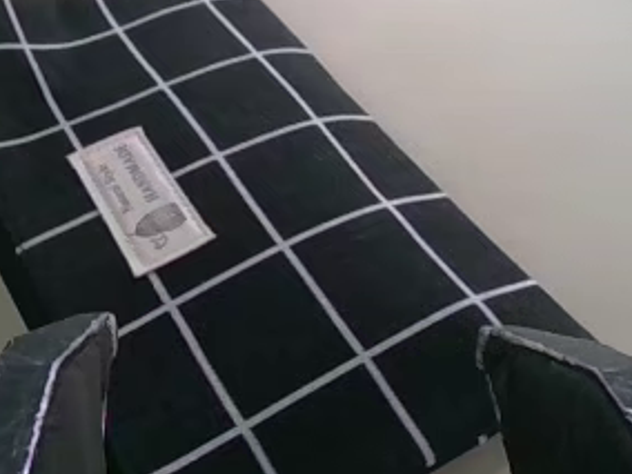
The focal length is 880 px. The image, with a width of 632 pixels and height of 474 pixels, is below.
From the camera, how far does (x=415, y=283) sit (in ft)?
0.748

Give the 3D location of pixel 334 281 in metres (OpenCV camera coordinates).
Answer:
(0.005, 0.012, 0.227)

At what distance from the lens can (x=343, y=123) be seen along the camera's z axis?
0.268 metres

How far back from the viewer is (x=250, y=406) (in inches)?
8.05

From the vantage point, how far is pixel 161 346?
214 mm

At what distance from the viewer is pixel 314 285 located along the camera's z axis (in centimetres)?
22.6

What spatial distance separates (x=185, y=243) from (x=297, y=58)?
0.281 feet

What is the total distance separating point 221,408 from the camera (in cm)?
20.4

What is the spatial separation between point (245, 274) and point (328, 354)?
3.2 centimetres

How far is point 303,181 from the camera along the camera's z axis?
24.9 cm

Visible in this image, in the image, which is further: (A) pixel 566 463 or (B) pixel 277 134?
(B) pixel 277 134

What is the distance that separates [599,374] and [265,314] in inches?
5.73

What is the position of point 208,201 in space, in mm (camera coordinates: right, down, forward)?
(-30, -10, 243)

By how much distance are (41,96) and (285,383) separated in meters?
0.121

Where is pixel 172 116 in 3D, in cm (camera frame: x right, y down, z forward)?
(-4.3, -3.6, 26.3)

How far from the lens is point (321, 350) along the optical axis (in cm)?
21.5

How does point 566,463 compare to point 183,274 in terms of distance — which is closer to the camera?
point 566,463

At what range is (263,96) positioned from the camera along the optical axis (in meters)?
0.271

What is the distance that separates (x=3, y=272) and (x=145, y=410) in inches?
2.31

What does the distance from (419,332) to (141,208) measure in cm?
8.3

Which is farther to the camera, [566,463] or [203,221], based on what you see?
[203,221]
